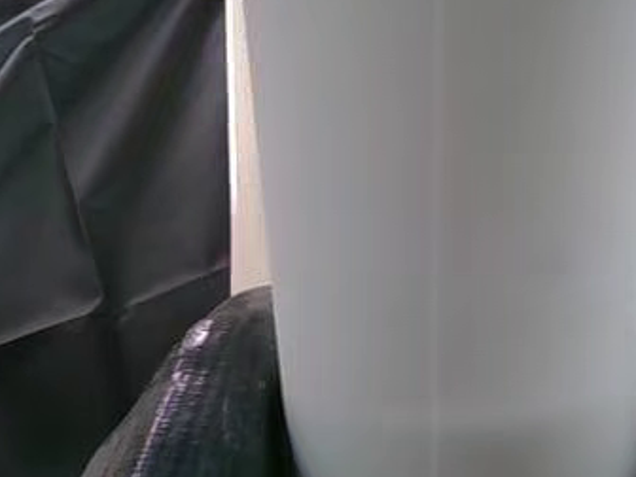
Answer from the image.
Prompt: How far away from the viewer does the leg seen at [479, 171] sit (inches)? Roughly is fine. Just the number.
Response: 2

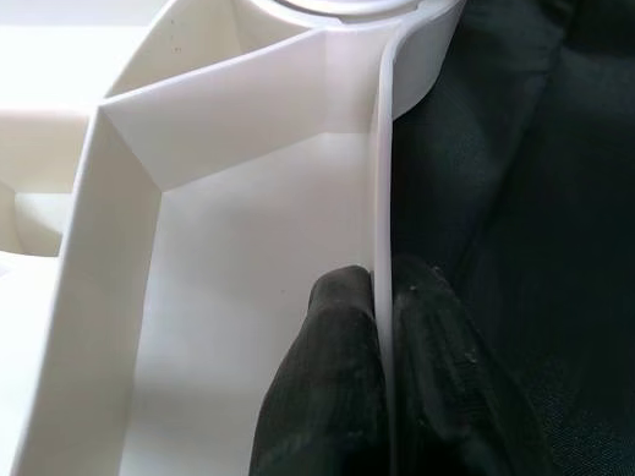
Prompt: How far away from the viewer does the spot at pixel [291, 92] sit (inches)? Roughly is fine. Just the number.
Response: 5

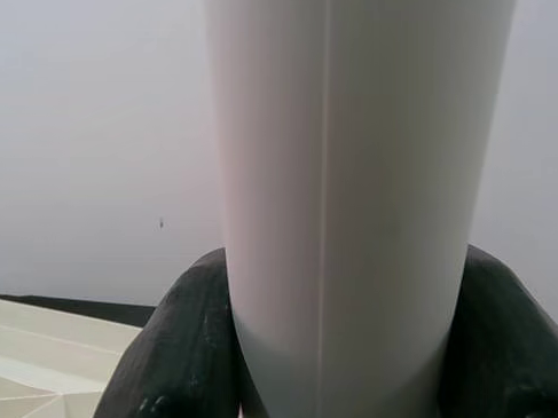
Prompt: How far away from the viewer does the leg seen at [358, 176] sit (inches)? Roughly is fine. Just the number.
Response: 2

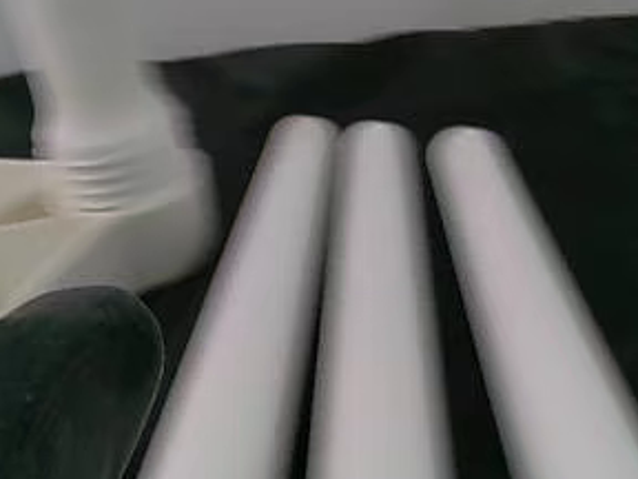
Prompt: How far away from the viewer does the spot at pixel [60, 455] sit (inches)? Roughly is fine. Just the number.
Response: 3

